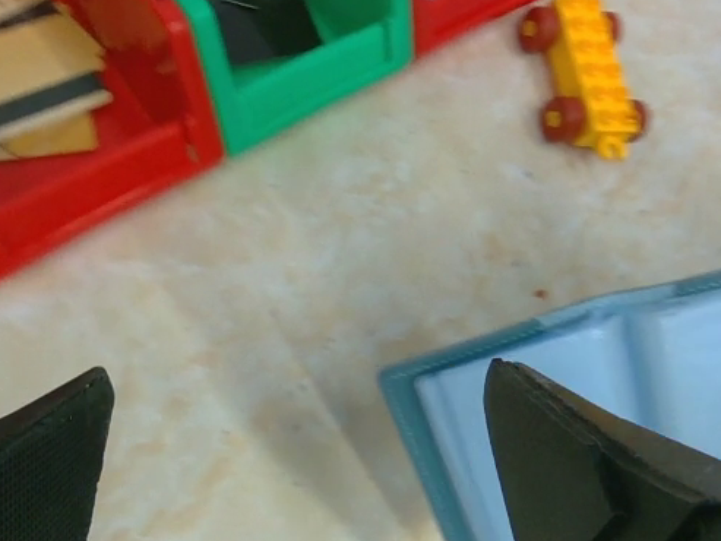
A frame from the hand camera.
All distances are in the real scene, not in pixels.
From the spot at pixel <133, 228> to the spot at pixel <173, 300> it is 4.0 centimeters.
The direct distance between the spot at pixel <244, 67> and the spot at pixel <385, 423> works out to 20.0 centimeters.
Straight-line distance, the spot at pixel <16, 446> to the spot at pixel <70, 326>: 20.1 centimeters.
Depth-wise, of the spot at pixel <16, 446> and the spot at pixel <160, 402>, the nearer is the spot at pixel <16, 446>.
